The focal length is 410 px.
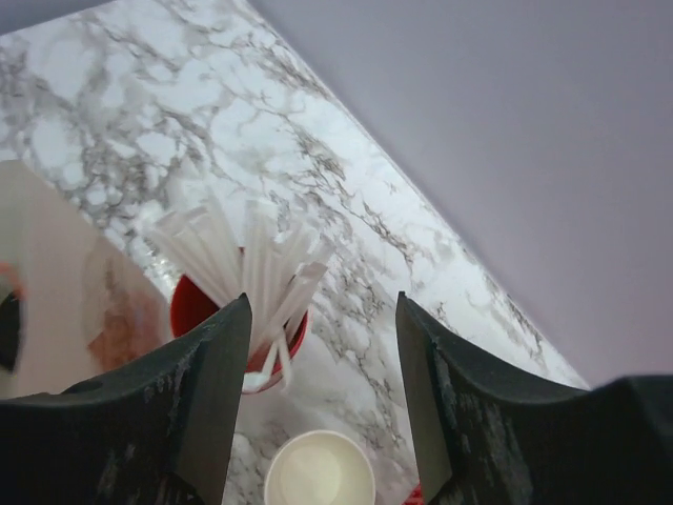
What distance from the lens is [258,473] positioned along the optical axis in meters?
0.411

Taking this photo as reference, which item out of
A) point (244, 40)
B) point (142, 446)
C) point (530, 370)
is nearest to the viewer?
point (142, 446)

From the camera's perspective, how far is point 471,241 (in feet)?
1.801

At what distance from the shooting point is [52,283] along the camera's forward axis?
21.5 centimetres

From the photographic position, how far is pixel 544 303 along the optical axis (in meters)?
0.499

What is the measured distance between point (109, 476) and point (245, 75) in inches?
24.61

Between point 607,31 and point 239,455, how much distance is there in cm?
48.6

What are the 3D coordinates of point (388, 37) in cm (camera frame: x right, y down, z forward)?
(5.7, -25.2, 47.6)

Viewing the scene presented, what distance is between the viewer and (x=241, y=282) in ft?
1.106

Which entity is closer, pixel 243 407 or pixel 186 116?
pixel 243 407

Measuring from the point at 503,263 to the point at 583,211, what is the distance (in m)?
0.143

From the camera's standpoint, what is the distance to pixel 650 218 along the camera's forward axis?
0.344 metres

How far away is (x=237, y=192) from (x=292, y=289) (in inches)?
10.69

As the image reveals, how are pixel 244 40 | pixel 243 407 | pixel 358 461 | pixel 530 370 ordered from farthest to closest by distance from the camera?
pixel 244 40
pixel 530 370
pixel 243 407
pixel 358 461

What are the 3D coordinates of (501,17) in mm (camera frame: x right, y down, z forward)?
(141, -207, 357)

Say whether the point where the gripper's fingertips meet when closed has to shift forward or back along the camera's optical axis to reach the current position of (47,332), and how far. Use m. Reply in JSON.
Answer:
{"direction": "forward", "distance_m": 0.056}

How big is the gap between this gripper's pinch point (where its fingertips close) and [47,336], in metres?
0.152

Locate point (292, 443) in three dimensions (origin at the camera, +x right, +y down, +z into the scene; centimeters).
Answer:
(-3.8, 15.5, 33.8)

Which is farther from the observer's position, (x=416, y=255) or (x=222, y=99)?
(x=222, y=99)

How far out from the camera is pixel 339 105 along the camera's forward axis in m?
0.608

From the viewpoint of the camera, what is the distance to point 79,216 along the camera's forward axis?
26.3 cm

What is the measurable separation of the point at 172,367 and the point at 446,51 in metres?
0.434

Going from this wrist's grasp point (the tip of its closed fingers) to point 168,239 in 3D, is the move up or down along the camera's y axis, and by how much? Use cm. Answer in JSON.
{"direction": "up", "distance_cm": 3.0}

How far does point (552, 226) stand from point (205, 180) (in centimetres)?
41.1

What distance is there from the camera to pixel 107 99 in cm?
54.7

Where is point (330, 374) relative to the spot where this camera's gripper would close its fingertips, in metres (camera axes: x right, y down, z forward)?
(-0.004, 0.113, 0.310)

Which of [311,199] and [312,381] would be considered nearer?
[312,381]
